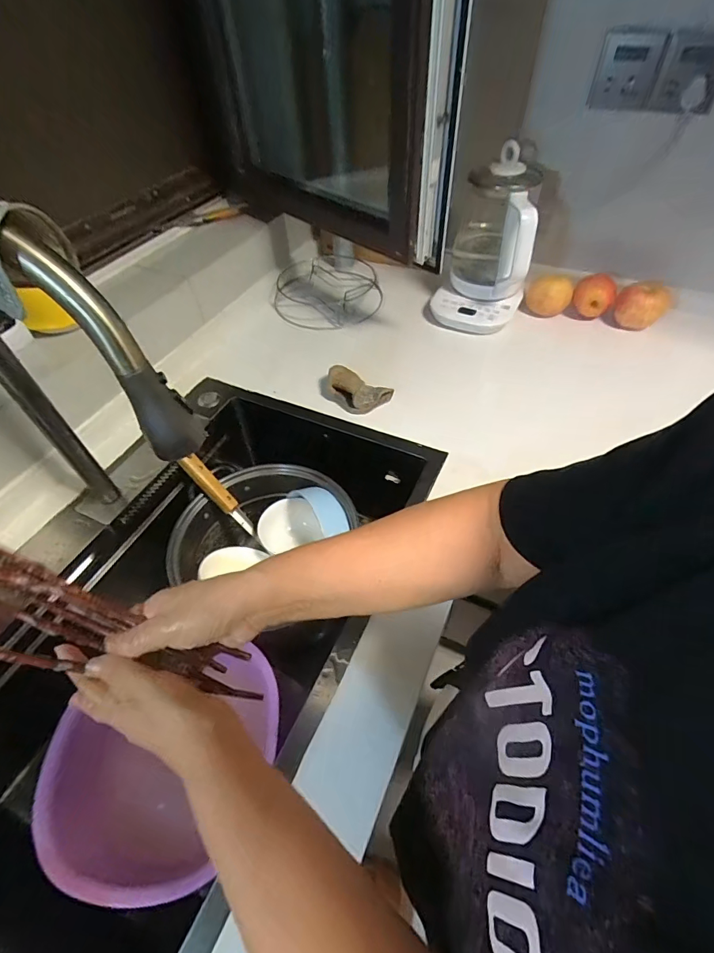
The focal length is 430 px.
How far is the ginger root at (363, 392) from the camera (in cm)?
73.1
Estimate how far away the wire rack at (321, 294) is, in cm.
90.5
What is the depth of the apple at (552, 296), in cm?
92.4
